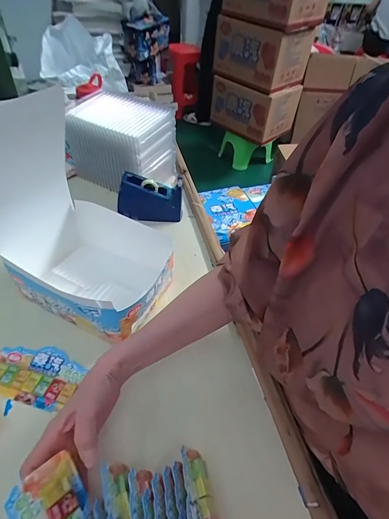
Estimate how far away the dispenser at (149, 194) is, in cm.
66.7
